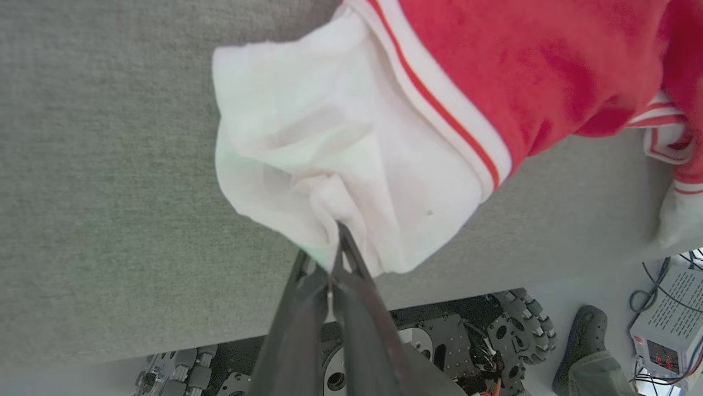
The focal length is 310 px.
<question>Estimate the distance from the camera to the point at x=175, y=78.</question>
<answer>The depth is 3.8 inches.</answer>
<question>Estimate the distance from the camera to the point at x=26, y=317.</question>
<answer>The depth is 4.1 inches.</answer>
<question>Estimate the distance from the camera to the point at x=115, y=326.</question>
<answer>The depth is 4.6 inches.</answer>
